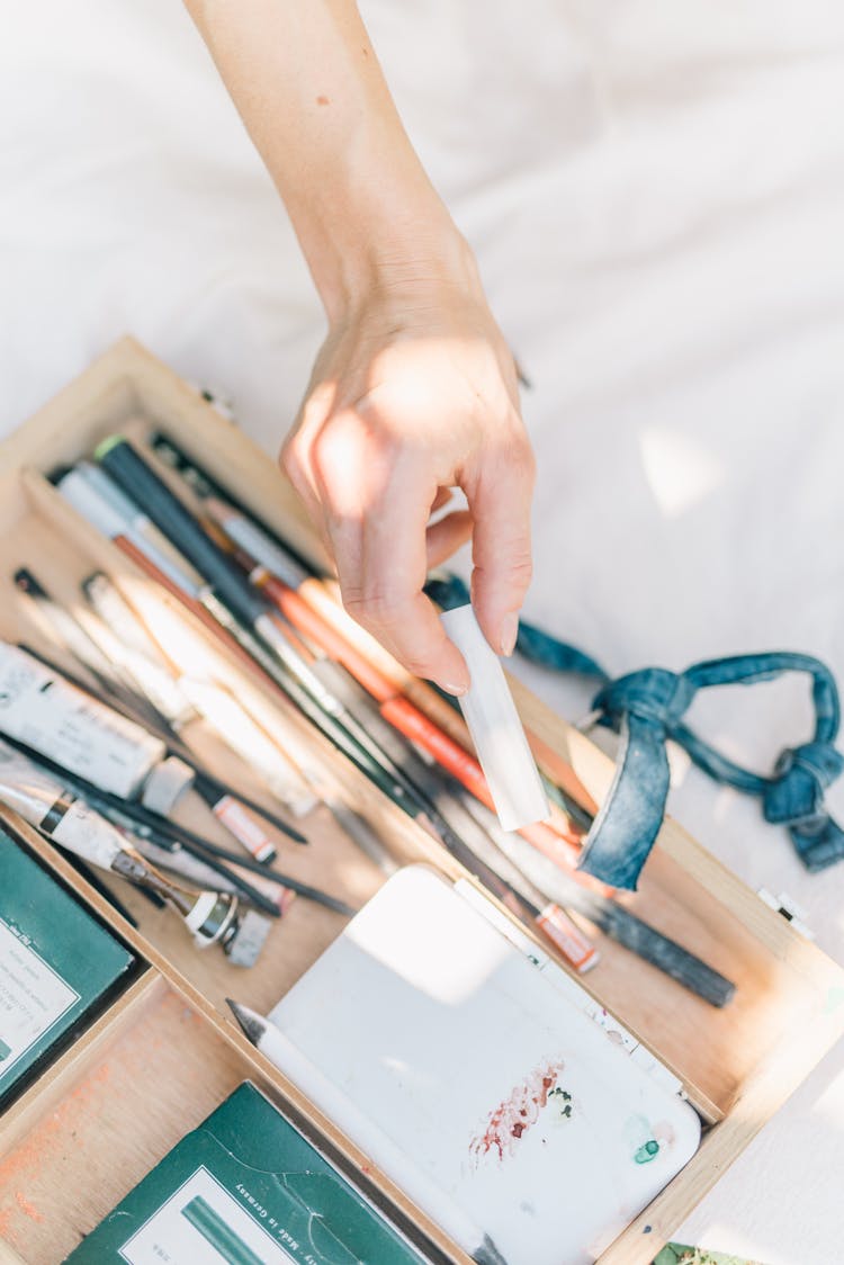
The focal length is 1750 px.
- Is the eraser @ (496, 727) small enough across to fit a 4 centimetres opening? Write 1 for yes and 0 for no.
- 1
- Tell me the actual length of the eraser @ (496, 727). No need to be exact. Say it as you would aloud.
- eight centimetres
